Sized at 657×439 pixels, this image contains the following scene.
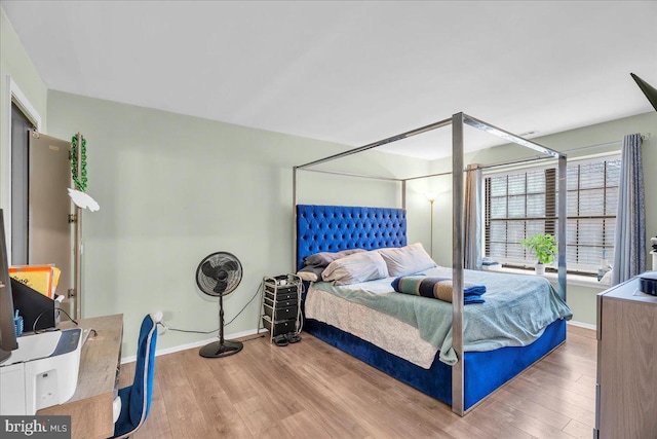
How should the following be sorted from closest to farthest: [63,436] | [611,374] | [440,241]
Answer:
[63,436], [611,374], [440,241]

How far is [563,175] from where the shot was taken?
125 inches

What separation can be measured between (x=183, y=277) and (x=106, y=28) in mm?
2135

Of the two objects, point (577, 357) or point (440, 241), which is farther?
point (440, 241)

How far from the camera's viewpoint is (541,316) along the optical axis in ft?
8.89

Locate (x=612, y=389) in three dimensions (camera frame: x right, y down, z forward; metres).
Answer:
(1.17, 0.70, 1.24)

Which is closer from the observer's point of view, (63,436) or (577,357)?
(63,436)

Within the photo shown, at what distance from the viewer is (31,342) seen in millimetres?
1115

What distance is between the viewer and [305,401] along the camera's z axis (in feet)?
6.98

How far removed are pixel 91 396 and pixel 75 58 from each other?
2190 mm

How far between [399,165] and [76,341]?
4.52 m

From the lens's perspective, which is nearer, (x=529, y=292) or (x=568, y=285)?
(x=529, y=292)

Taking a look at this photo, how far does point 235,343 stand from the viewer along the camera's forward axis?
3.08 meters

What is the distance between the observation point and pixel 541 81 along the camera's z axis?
93.5 inches

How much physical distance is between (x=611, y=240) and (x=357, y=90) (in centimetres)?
349

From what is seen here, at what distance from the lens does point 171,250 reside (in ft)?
9.77

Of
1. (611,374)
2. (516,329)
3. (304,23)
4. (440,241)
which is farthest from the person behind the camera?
(440,241)

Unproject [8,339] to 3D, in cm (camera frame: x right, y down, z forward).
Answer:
(-106, 40, 99)

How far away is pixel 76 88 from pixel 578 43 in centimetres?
371

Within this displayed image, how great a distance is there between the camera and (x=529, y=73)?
88.3 inches

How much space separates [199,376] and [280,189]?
2085mm

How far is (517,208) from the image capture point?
4359 millimetres

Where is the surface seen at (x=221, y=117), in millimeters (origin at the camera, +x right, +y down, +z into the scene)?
(-1127, -1068, 3152)
